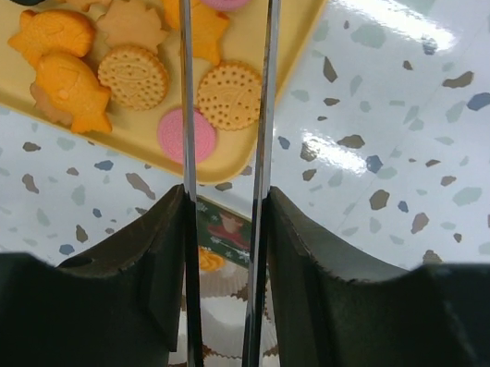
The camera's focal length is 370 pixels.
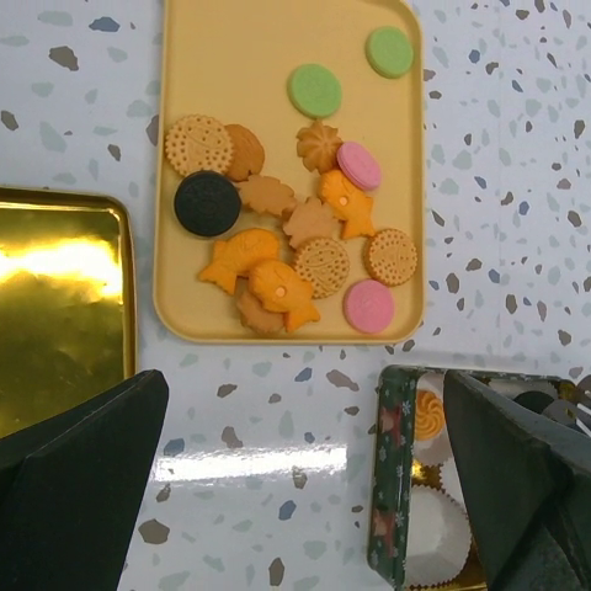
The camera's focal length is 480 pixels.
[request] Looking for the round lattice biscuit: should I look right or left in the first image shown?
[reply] left
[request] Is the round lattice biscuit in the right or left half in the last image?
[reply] left
